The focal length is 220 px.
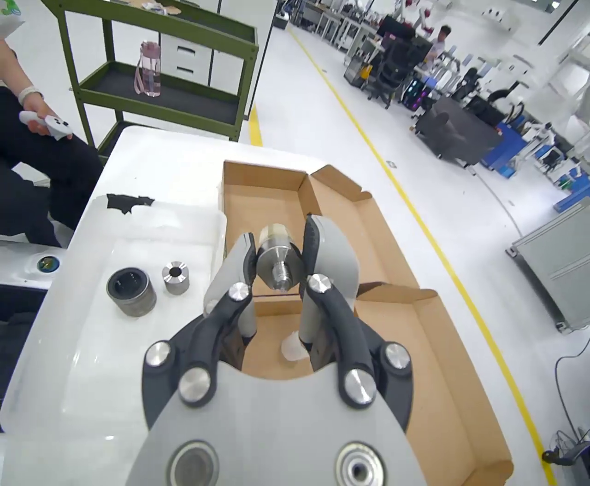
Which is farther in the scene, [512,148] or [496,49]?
[496,49]

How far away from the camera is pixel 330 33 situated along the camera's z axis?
4714 mm

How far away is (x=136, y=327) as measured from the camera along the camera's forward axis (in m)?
0.322

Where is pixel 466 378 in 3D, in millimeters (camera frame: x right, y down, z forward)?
(344, 280, 398)

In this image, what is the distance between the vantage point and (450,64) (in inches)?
146.70

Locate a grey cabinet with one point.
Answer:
(552,267)

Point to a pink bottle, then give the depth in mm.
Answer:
(149, 68), 910 mm

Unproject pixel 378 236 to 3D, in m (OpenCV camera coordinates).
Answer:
(0.245, 0.008, 0.608)

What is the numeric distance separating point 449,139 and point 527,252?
1680 mm

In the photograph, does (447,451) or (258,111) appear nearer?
(447,451)

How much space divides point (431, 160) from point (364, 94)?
1753 mm

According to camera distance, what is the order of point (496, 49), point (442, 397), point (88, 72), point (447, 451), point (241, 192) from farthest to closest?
point (496, 49) → point (88, 72) → point (241, 192) → point (442, 397) → point (447, 451)

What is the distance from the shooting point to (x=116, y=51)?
1830 millimetres

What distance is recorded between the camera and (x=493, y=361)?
4.063 feet

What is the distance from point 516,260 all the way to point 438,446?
8.776 feet

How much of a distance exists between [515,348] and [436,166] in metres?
2.187

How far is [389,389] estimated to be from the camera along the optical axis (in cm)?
6.2

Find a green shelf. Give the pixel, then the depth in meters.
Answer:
(185,22), 0.654 meters

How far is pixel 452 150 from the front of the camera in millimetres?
2826

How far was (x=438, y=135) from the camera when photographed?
9.555 ft
